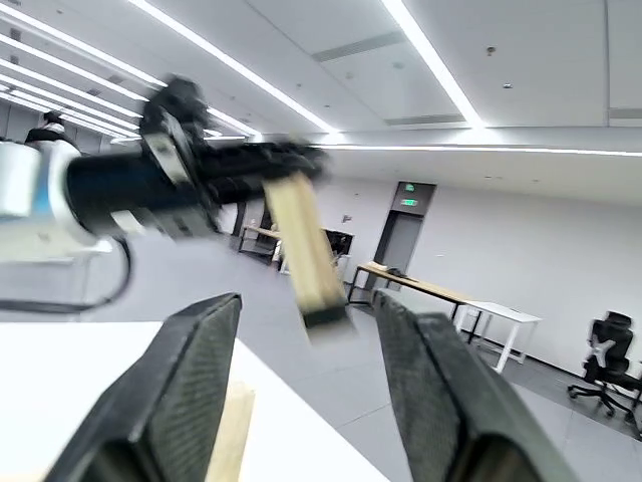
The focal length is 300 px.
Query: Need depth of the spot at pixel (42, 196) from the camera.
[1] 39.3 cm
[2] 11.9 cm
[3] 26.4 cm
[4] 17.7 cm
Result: [4]
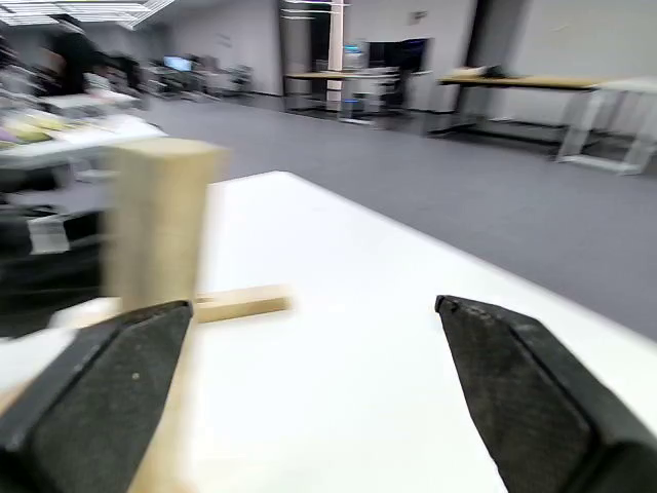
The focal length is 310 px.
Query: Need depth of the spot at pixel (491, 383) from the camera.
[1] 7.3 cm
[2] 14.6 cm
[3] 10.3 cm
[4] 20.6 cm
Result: [1]
